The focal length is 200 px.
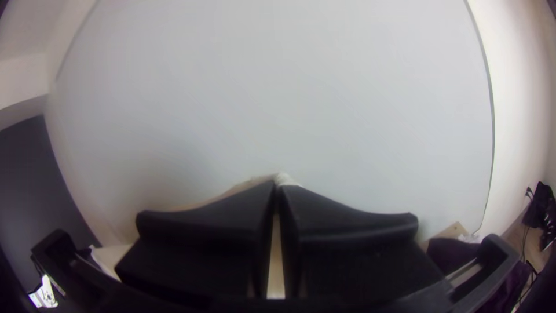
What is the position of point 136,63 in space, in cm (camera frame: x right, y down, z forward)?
(-43.3, -21.3, 46.5)

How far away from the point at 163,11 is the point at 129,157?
494mm

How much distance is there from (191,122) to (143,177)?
0.307 meters

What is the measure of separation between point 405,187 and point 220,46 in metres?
0.623

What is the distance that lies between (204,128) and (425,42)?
62.1 centimetres

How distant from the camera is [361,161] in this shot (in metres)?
0.469

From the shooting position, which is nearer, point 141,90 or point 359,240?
point 359,240

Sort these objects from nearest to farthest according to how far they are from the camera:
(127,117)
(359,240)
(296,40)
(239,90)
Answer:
(359,240) → (296,40) → (239,90) → (127,117)

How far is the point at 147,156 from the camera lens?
21.14 inches

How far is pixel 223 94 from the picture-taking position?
1.510 ft

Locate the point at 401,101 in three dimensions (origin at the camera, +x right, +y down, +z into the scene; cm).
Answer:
(30.0, -7.7, 41.6)

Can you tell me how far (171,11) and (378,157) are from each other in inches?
26.93

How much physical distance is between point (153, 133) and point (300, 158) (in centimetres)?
43.6

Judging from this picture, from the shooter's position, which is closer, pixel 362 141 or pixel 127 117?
pixel 362 141

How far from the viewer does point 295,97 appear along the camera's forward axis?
1.459 ft

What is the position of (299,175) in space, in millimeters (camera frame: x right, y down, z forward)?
(52, 107, 496)

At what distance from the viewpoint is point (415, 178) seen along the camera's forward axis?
1.524ft

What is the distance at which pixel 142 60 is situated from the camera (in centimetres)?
46.1

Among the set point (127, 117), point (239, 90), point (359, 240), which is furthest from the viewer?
point (127, 117)

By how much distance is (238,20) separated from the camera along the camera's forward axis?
408 millimetres

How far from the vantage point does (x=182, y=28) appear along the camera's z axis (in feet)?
1.396

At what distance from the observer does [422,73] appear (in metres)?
0.388

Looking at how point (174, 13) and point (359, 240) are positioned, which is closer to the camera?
point (359, 240)
